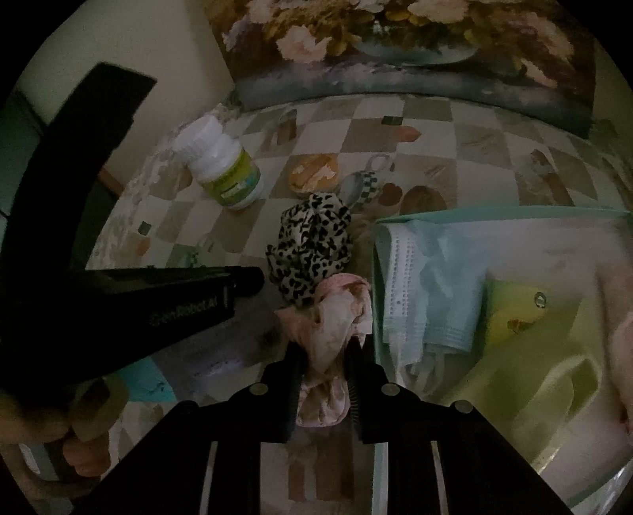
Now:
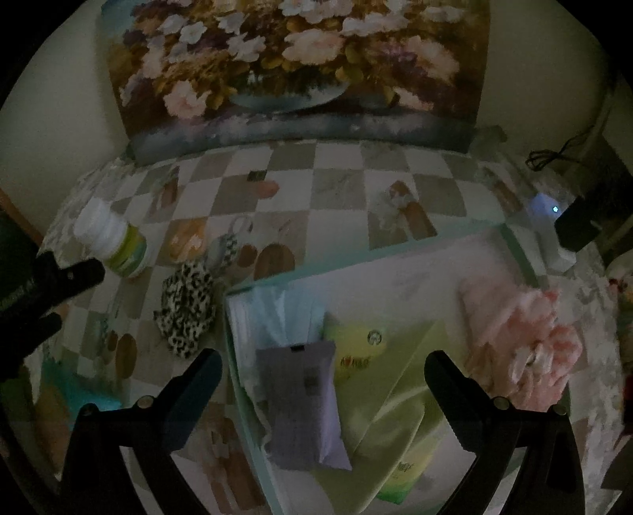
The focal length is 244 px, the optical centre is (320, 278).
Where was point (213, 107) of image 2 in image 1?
[335, 53]
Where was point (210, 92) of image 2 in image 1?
[330, 38]
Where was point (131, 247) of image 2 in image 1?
[242, 172]
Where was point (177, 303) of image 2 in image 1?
[305, 234]
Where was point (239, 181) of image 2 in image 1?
[372, 123]
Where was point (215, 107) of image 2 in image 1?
[337, 54]
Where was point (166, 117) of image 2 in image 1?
[280, 62]
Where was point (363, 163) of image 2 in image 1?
[501, 126]
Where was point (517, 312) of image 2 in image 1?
out of view
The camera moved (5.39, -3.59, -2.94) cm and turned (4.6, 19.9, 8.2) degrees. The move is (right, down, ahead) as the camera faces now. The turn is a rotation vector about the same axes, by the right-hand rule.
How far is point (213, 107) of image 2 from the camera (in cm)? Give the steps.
Match in image 1: (335, 53)
Lens distortion: too large to triangulate
Depth by eye ≈ 27.1 cm
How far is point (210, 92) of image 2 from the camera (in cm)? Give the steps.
Match in image 1: (330, 38)
Lens distortion: too large to triangulate
Depth by eye ≈ 25.0 cm
